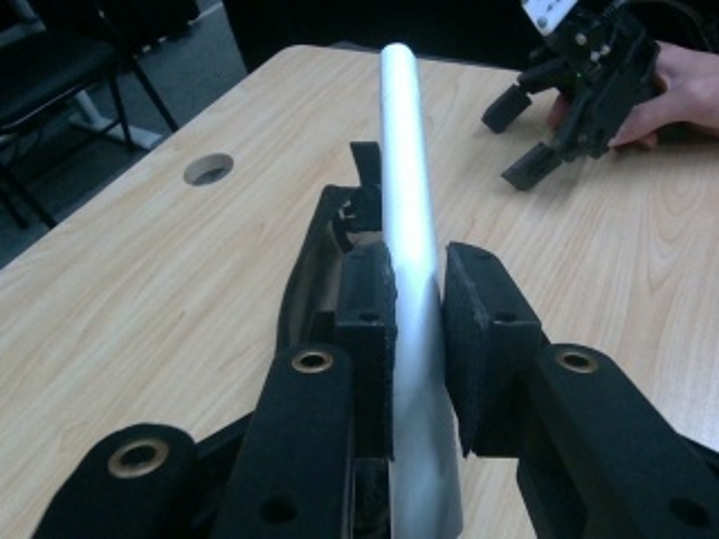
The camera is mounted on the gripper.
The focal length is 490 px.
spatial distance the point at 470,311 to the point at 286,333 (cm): 16.9
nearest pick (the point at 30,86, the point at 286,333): point at 286,333
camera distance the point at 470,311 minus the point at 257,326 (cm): -25.4
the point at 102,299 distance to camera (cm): 37.8
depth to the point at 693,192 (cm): 35.5
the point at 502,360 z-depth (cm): 7.6
